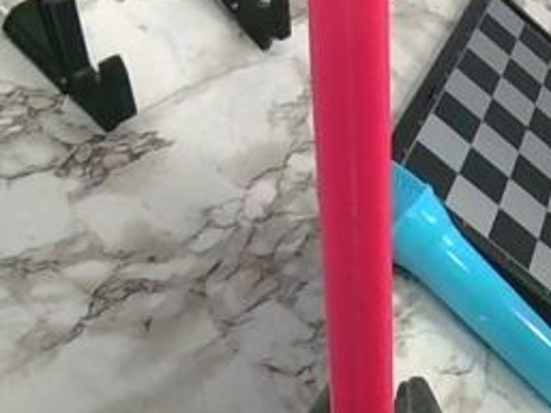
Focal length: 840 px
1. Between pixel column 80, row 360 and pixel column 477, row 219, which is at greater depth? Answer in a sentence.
In this photo, of pixel column 80, row 360 and pixel column 477, row 219, the more distant one is pixel column 477, row 219.
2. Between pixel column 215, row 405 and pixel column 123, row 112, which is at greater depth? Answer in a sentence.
In this photo, of pixel column 215, row 405 and pixel column 123, row 112, the more distant one is pixel column 123, row 112.
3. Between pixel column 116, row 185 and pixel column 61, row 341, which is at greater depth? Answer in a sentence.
In this photo, of pixel column 116, row 185 and pixel column 61, row 341, the more distant one is pixel column 116, row 185.
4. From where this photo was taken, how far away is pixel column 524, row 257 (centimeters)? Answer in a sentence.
In this image, the depth of pixel column 524, row 257 is roughly 53.1 centimetres.
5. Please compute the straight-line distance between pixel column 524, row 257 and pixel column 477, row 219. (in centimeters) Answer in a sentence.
The 3D distance between pixel column 524, row 257 and pixel column 477, row 219 comes to 4.1 centimetres.
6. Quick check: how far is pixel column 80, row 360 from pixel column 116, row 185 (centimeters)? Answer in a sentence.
Measured point to point, pixel column 80, row 360 and pixel column 116, row 185 are 10.0 centimetres apart.
